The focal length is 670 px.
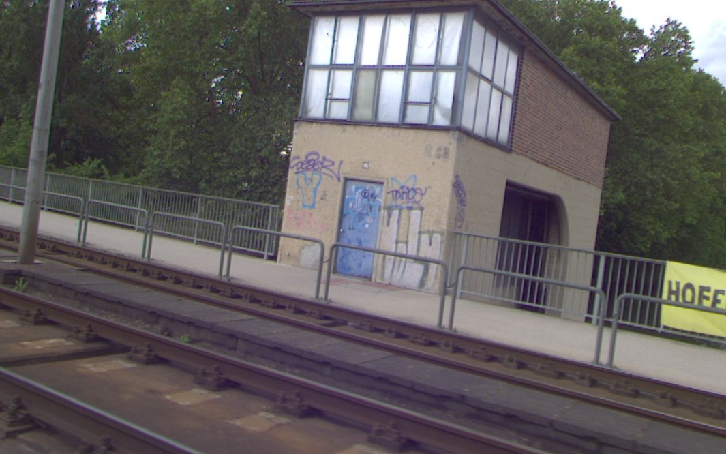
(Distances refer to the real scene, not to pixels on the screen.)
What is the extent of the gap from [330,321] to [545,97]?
33.7 ft

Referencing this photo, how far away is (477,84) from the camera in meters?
14.2

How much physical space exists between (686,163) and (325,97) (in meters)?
46.1

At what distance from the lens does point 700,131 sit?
202 feet

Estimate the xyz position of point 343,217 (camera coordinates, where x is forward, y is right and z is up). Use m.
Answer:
(14.09, -0.39, 0.20)

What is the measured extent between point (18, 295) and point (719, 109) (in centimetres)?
7046

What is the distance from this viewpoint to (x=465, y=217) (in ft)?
43.8

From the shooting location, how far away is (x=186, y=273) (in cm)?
1225

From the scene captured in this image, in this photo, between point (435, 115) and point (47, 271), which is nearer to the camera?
point (47, 271)

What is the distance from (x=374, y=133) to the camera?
1367cm

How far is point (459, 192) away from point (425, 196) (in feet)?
2.19

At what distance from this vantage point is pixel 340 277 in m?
13.7

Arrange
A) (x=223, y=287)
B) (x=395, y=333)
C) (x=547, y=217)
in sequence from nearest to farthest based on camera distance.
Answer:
(x=395, y=333)
(x=223, y=287)
(x=547, y=217)

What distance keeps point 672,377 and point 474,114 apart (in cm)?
749

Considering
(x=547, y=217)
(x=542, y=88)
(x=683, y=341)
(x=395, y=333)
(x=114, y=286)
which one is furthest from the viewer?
(x=547, y=217)

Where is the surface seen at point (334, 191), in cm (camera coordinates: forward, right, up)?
(1412, -59, 71)

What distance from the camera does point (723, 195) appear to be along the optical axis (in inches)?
2501

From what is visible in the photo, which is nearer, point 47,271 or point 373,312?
point 47,271

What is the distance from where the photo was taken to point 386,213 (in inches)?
530

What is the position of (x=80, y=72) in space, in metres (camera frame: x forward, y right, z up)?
(36.21, -15.14, 8.00)

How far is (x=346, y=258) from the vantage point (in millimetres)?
13990

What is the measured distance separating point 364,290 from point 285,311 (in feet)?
11.2

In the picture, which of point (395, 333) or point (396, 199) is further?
point (396, 199)
